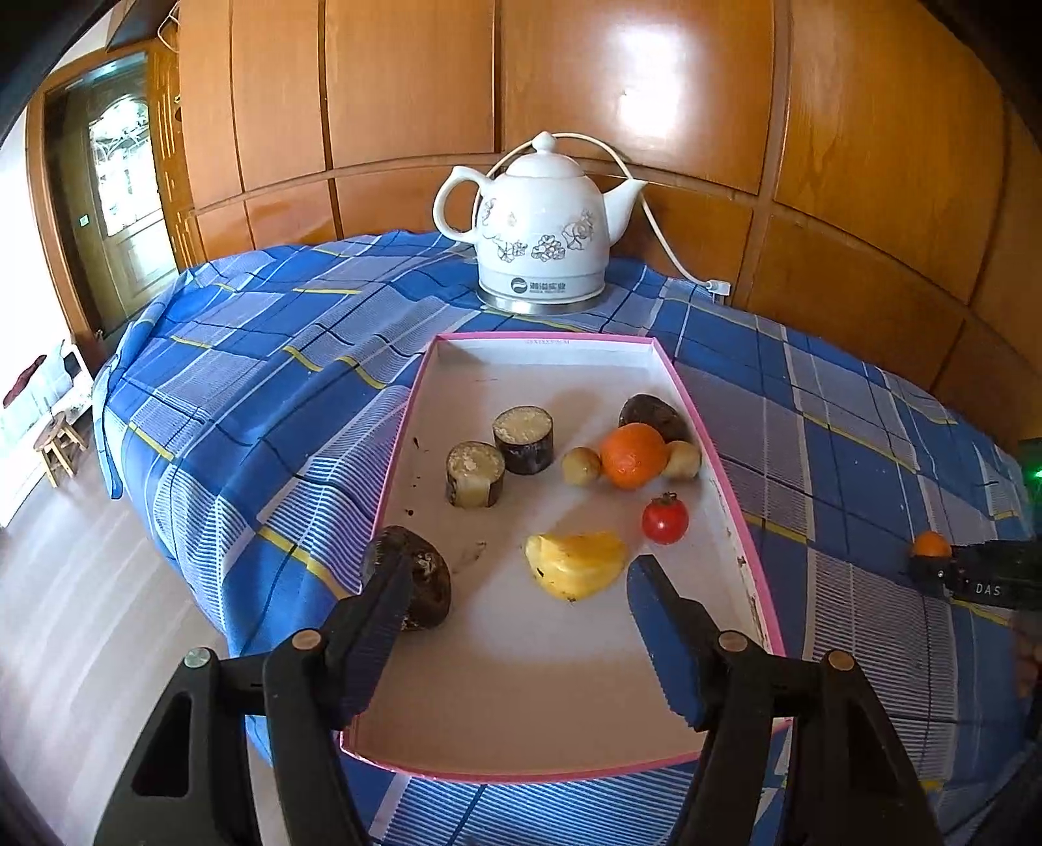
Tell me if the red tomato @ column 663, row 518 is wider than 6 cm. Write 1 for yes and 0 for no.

0

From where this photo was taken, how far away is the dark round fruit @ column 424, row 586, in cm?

16.2 cm.

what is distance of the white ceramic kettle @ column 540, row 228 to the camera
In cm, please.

34.7 cm.

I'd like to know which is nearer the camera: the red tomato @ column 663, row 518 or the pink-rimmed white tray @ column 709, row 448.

The red tomato.

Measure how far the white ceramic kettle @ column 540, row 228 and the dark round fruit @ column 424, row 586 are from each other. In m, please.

0.340 m.

